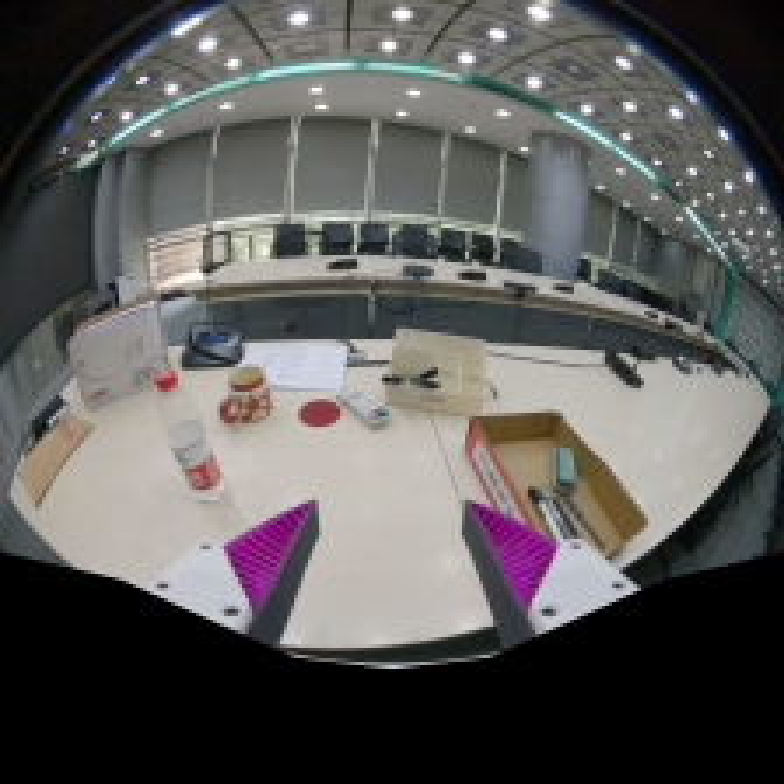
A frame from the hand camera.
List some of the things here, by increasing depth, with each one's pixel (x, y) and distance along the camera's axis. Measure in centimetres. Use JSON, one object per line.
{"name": "plastic bottle with red cap", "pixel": [183, 428], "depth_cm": 34.2}
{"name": "green eraser", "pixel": [565, 474], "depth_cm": 48.1}
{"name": "red patterned mug", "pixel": [250, 400], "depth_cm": 56.1}
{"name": "open cardboard box", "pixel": [509, 456], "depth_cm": 56.4}
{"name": "white remote control", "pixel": [365, 407], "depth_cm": 62.8}
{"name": "red round coaster", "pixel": [316, 414], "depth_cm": 63.1}
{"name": "beige box", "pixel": [460, 362], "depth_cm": 69.6}
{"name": "white paper sheet", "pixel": [288, 365], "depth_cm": 77.9}

